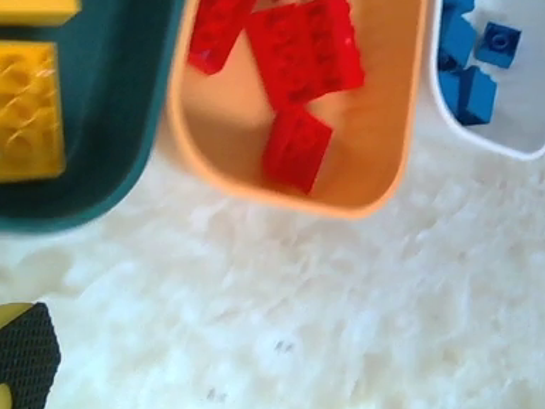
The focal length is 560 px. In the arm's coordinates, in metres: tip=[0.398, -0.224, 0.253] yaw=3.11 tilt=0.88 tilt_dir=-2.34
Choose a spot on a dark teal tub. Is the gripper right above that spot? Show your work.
Dark teal tub: at (149, 57)
Going straight down, the gripper lands at: (16, 255)
Gap right in the picture ≈ 0.039 m
Gap up in the picture ≈ 0.096 m
Picture right, in the arm's axes = (cos(yaw), sin(yaw)) = (cos(3.11), sin(3.11)) = (-1.000, 0.032)
Picture up, in the arm's axes = (-sin(yaw), cos(yaw)) = (-0.032, -1.000)
Move = gap right × picture right + gap up × picture up = 0.039 × (-1.000, 0.032) + 0.096 × (-0.032, -1.000) = (-0.042, -0.095) m
New position = tip + move = (0.398, -0.224) + (-0.042, -0.095) = (0.356, -0.319) m
Length of the move = √((-0.042)² + (-0.095)²) = 0.104 m
Lined up (within 0.02 m)? 0.104 ≥ 0.02, so no
